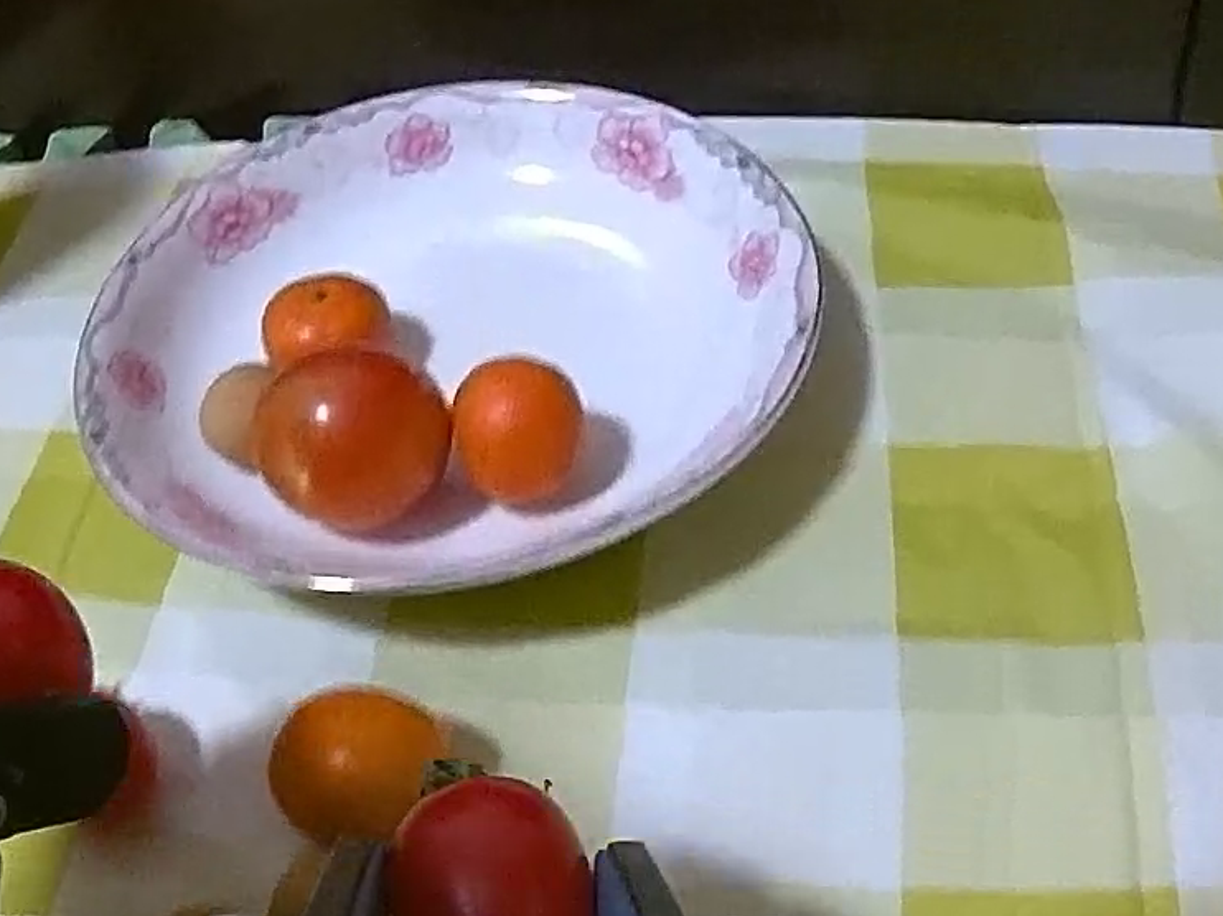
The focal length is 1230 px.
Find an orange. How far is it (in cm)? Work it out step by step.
Location: (515, 411)
Edge pixels: (518, 356), (518, 503)
Apparent span = 503 - 356 = 147 px
Real span ≈ 3.2 cm
Distance = focal length · real span / apparent span = 1230 · 3.2 / 147 = 26.8 cm
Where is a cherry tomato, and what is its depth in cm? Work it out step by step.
Location: (350, 425)
Edge pixels: (285, 370), (418, 503)
Apparent span = √((418 - 285)² + (503 - 370)²) = 188 px
Real span ≈ 4.1 cm
Distance = focal length · real span / apparent span = 1230 · 4.1 / 188 = 26.8 cm
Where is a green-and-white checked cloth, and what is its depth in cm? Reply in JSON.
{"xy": [1164, 595], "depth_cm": 24.3}
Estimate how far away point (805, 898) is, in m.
0.221
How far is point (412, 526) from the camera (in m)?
0.278
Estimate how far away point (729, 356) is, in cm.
28.9
